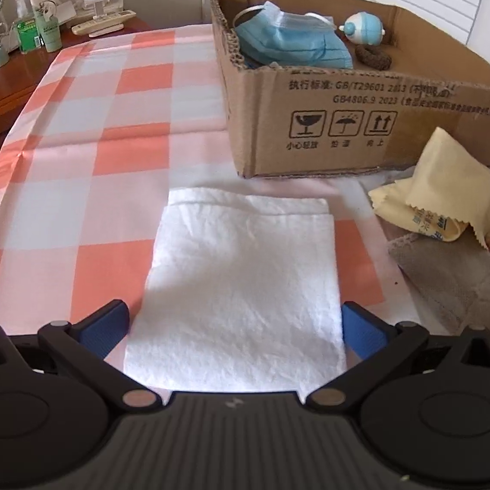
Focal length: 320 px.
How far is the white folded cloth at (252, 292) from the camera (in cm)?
15.3
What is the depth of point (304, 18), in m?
0.230
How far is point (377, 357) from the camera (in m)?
0.073
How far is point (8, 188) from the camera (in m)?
0.195
